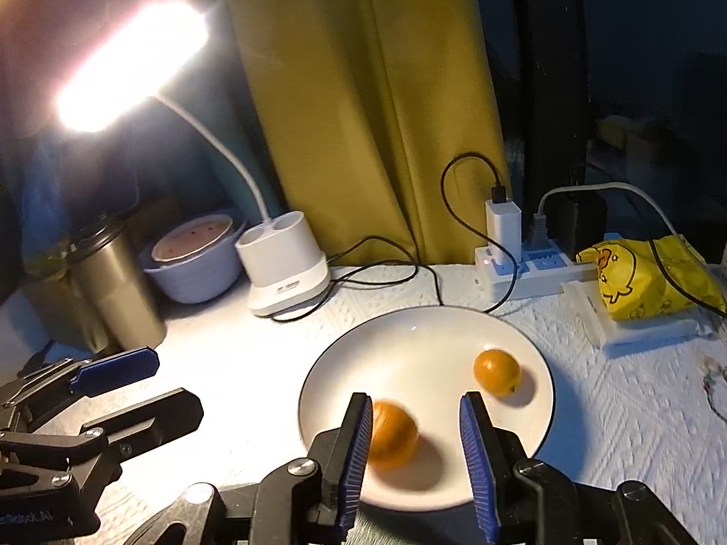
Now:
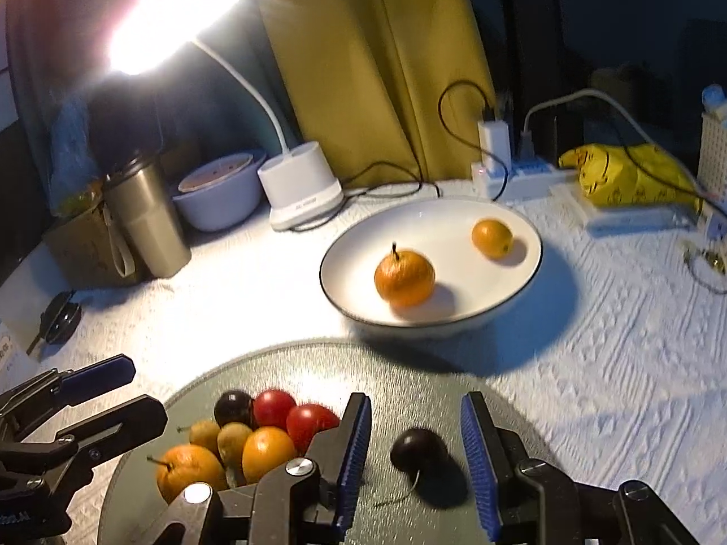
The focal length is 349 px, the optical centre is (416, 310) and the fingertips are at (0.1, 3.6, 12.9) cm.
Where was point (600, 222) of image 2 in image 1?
[618, 340]
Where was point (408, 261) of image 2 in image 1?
[397, 422]
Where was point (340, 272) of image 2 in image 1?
[322, 401]
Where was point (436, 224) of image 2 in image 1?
[433, 339]
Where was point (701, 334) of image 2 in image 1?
[712, 483]
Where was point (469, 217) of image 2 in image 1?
[470, 335]
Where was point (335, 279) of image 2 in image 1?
[316, 410]
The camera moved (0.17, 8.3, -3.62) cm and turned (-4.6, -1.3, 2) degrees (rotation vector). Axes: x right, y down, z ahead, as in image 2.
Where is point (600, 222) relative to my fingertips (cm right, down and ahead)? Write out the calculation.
Same point in image 1: (618, 340)
Lens distortion: too large to triangulate
Depth by eye ≈ 29.0 cm
Right of the camera ≈ 17.4 cm
Down from the camera ≈ -8.3 cm
Offset = (right, down, depth) - fingertips = (17.4, -8.3, 29.0) - (0.1, 3.6, 12.9) = (17.3, -11.9, 16.1) cm
Would the fingertips close on that exact spot? no
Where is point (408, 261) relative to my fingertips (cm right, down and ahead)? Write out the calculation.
Same point in image 1: (397, 422)
Lens distortion: small
Corrected for the turn = (397, 422) rotated by (4.6, 1.3, -2) degrees = (409, 392)
Parallax in y = 392 - 261 = 131 px
Pixels from centre = 392 - 310 = 82 px
Depth = (focal length × move down - pixels from centre × move ahead) / parallax = (349 × 8.3 - 82 × (-3.62)) / 131 = (2896.7 - (-296.84)) / 131 = 3193.54 / 131 = 24.4 cm
Right of the camera = (x - centre x) × depth / focal length = (408 - 416) × 24.4 / 349 = -0.6 cm
Down from the camera = (y - centre y) × depth / focal length = (261 - 310) × 24.4 / 349 = -3.4 cm
Offset = (right, down, depth) - fingertips = (-0.6, -3.4, 24.4) - (0.1, 3.6, 12.9) = (-0.7, -7.0, 11.5) cm
Would the fingertips close on that exact spot? no
